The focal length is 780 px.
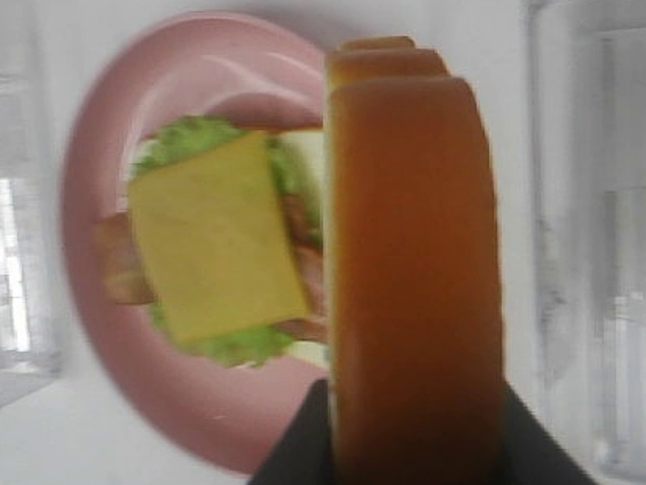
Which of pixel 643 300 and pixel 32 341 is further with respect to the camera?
pixel 32 341

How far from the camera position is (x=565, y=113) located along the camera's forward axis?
296mm

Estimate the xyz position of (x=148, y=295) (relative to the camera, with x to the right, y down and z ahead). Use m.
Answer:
(-0.082, 0.025, 0.381)

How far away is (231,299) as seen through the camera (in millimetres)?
349

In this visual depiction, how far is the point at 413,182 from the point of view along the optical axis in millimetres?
84

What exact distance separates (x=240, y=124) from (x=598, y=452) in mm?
213

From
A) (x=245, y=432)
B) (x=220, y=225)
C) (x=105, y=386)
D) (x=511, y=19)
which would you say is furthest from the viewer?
(x=105, y=386)

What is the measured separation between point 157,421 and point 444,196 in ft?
1.10

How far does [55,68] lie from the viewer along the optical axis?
43.8cm

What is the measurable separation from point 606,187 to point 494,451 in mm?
223

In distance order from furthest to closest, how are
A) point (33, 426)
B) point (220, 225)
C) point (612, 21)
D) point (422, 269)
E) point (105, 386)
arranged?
1. point (33, 426)
2. point (105, 386)
3. point (220, 225)
4. point (612, 21)
5. point (422, 269)

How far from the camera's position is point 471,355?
8.4 centimetres

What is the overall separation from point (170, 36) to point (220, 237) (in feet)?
0.31

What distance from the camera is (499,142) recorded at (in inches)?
12.28

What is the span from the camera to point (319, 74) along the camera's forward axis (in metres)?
0.33

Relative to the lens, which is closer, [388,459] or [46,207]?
[388,459]

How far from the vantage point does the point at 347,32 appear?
1.119 ft

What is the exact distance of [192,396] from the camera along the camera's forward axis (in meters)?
0.40

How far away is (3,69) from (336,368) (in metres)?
0.43

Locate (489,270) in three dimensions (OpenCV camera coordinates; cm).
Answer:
(1.8, 0.3, 8.4)

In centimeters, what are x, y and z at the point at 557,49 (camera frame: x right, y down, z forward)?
(9.0, -7.4, 29.4)

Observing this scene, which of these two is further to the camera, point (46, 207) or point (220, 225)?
point (46, 207)

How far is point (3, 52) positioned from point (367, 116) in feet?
1.38
